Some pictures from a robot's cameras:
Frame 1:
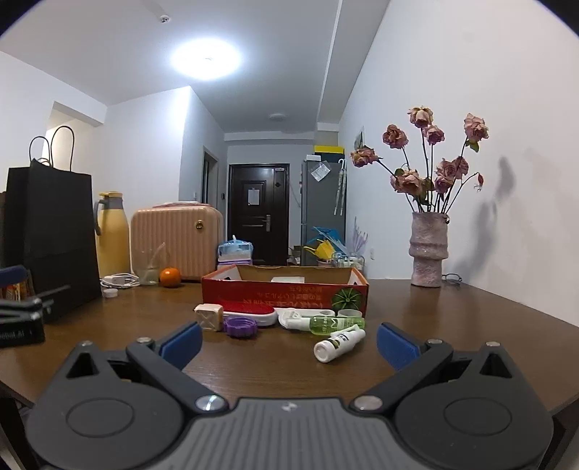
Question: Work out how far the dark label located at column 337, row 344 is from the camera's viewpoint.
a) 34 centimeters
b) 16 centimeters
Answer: a

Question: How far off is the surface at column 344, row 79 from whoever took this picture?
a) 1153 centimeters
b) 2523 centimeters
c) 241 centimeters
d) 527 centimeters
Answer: c

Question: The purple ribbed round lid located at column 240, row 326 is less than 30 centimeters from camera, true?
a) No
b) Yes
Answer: a

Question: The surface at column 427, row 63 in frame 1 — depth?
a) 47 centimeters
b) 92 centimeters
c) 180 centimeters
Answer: b

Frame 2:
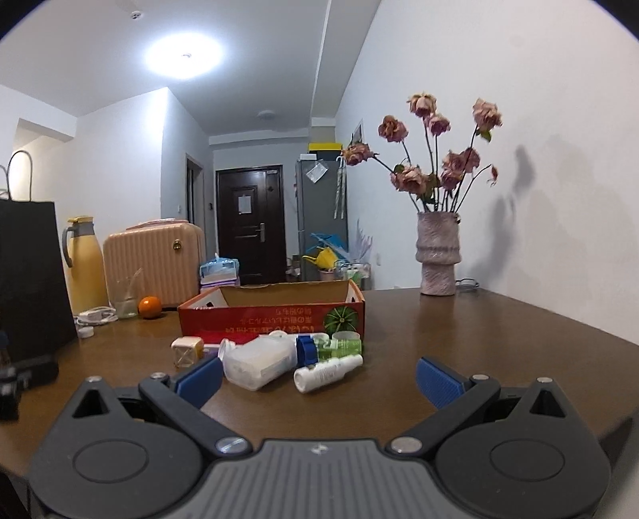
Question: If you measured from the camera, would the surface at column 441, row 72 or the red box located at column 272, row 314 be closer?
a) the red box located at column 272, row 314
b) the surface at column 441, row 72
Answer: a

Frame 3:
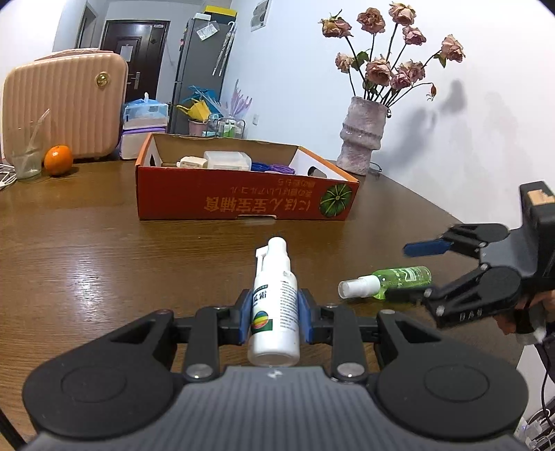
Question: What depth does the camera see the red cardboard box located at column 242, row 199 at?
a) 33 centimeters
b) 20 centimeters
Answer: a

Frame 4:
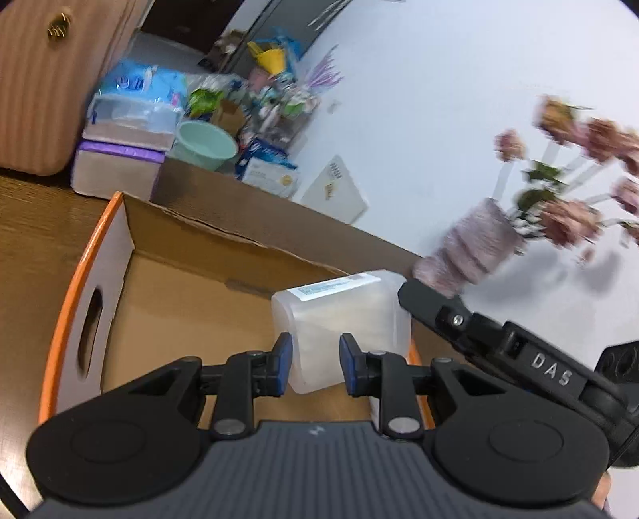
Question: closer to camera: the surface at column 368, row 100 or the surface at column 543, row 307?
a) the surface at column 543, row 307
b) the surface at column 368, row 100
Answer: a

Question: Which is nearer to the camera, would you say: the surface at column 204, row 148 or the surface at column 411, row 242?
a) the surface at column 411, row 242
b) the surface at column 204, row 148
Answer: a

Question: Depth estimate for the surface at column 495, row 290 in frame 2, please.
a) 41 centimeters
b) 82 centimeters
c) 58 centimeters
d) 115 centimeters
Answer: b

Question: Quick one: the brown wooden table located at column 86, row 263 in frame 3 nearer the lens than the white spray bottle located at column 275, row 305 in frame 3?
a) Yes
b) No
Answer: b

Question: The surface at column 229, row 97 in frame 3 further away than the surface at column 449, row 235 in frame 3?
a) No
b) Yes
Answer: b

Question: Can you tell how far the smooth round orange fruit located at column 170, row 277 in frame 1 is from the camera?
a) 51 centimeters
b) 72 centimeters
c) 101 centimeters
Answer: b

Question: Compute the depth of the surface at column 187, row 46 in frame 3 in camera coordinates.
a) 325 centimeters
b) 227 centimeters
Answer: b

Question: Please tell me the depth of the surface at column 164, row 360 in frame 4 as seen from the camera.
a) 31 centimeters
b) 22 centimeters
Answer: b

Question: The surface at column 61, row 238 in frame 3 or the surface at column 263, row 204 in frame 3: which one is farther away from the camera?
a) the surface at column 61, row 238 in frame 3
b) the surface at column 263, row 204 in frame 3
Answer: b

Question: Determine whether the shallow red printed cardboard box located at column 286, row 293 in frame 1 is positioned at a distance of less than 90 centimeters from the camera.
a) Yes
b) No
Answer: a

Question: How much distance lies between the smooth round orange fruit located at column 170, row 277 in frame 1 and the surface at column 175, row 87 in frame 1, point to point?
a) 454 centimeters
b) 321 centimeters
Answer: b

